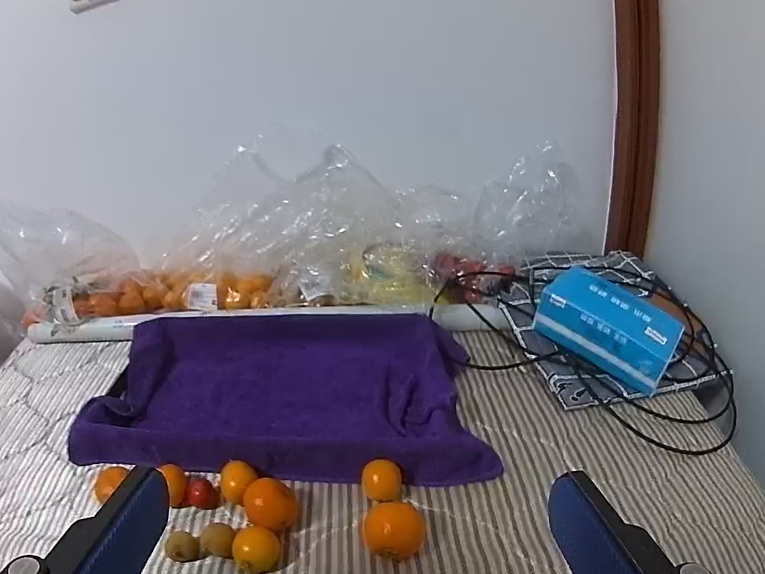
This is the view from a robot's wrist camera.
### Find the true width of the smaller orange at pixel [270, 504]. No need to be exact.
That'd be about 4 cm.

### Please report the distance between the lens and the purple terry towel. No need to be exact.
Maybe 47 cm.

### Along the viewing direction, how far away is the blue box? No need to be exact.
It's 44 cm away.

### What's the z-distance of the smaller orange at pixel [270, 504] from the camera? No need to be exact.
Around 32 cm.

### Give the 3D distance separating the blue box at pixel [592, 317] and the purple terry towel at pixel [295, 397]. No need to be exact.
Best guess: 31 cm.

